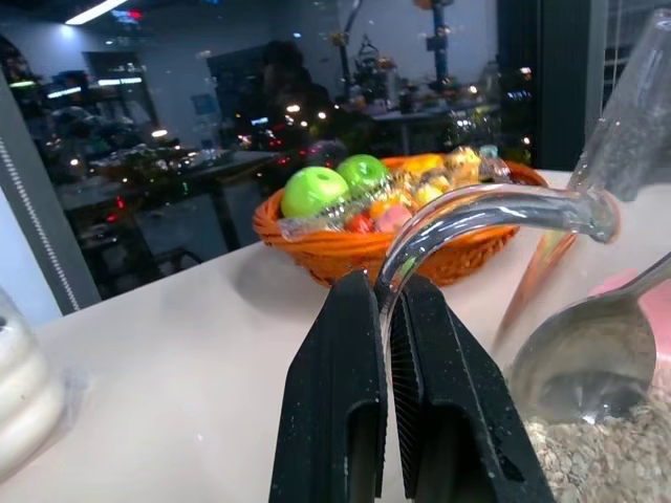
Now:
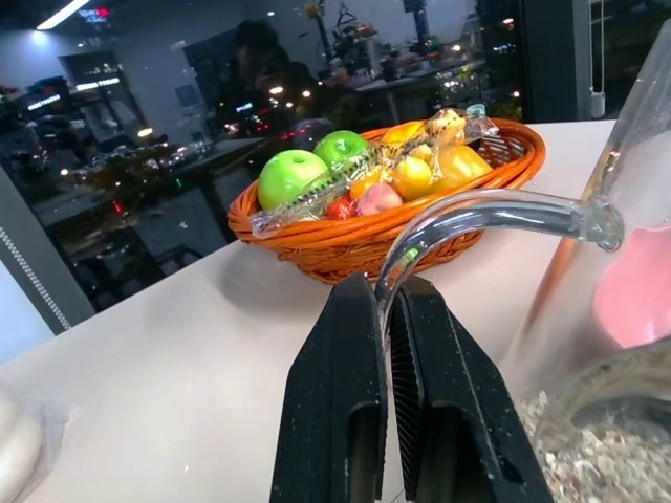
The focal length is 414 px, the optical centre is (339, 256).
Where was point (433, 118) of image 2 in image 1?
[452, 154]
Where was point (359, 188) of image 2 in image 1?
[378, 207]
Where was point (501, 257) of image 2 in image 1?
[501, 285]
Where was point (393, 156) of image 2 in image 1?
[414, 183]
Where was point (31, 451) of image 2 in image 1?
[59, 408]
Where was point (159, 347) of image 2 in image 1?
[174, 333]
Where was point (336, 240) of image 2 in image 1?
[355, 251]
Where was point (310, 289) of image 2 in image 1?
[319, 294]
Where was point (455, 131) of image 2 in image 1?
[471, 168]
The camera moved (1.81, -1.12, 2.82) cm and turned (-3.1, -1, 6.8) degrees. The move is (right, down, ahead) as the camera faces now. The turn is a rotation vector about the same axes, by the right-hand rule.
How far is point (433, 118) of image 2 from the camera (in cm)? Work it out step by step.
Match in image 1: (452, 154)
Lens distortion: small
Corrected for the turn = (452, 154) rotated by (3.1, 1, -6.8) degrees = (447, 116)
Parallax in x = 447 - 433 = 14 px
Pixels from centre = 447 - 339 = 108 px
Depth = (focal length * move right - pixels from centre * move ahead) / parallax = (414 * 1.81 - 108 * 2.82) / 14 = (749.34 - 304.56) / 14 = 444.78 / 14 = 31.8 cm
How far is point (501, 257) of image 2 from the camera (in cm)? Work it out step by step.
Match in image 1: (501, 285)
Lens distortion: small
Corrected for the turn = (501, 285) rotated by (3.1, 1, -6.8) degrees = (510, 243)
Parallax in y = 243 - 257 = -14 px
Pixels from centre = 243 - 256 = -13 px
Depth = (focal length * move down - pixels from centre * move ahead) / parallax = (414 * (-1.12) - (-13) * 2.82) / (-14) = (-463.68 - (-36.66)) / (-14) = -427.02 / (-14) = 30.5 cm
